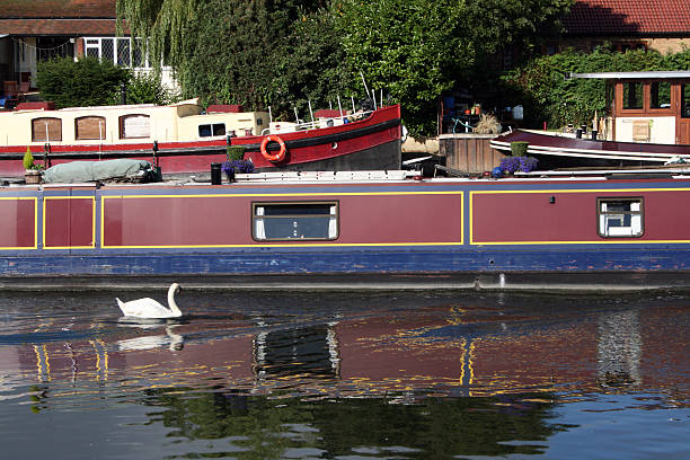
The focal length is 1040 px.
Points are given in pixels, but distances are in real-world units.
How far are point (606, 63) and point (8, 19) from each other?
25.6 metres

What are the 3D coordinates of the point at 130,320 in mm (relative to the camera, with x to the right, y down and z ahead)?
(-3258, 1377, 15734)

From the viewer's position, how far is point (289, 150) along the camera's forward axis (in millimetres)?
28578

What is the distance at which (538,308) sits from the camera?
1627 cm

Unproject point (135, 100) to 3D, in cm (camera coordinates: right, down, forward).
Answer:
(-758, -468, 3759)

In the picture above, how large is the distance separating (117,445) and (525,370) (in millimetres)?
5168

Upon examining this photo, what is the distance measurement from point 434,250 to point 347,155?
12018 mm

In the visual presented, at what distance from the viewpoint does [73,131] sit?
2838 centimetres

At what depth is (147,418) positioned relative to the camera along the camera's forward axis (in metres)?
10.9

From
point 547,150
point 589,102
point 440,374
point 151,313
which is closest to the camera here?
point 440,374

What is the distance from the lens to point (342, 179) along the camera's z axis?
58.1ft

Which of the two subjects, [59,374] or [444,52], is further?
[444,52]

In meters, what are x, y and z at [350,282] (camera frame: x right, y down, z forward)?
(0.08, 0.87, 17.19)

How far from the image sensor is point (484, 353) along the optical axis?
44.8ft

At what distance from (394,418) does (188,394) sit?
8.14 feet

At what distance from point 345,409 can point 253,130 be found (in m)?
18.5

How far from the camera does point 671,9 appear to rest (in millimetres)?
43938

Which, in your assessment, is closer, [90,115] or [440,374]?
[440,374]

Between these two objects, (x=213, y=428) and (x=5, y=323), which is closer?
(x=213, y=428)

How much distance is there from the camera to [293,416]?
35.9ft

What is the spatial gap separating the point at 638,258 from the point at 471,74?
68.7 feet

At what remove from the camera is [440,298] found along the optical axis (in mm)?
16953

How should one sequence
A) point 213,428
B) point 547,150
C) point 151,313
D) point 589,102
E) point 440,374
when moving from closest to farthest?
point 213,428
point 440,374
point 151,313
point 547,150
point 589,102
